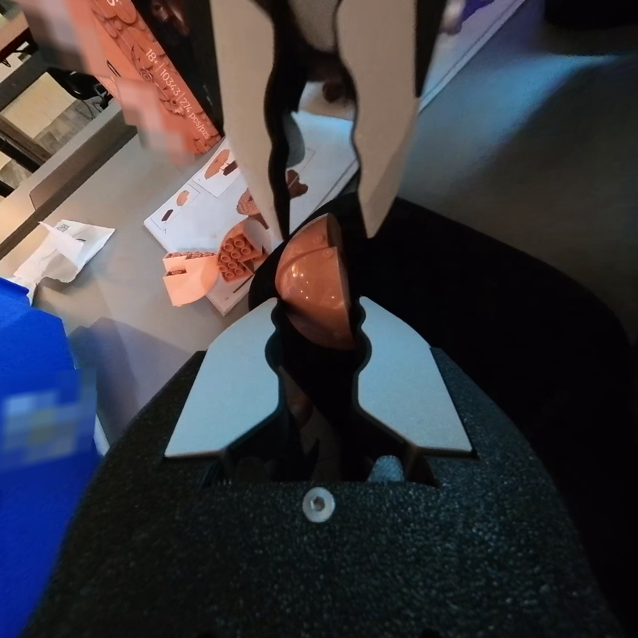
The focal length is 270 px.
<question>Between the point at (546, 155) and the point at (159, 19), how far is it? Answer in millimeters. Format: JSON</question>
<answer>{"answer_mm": 316}</answer>
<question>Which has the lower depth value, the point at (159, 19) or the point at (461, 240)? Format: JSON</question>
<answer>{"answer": "point at (461, 240)"}</answer>
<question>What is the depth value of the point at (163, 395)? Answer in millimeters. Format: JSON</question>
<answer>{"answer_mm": 77}</answer>
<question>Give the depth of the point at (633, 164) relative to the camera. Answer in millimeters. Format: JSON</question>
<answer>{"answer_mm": 144}</answer>
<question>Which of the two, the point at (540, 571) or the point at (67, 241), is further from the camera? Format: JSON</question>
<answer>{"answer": "point at (67, 241)"}</answer>
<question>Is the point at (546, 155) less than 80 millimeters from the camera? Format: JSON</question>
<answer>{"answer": false}</answer>
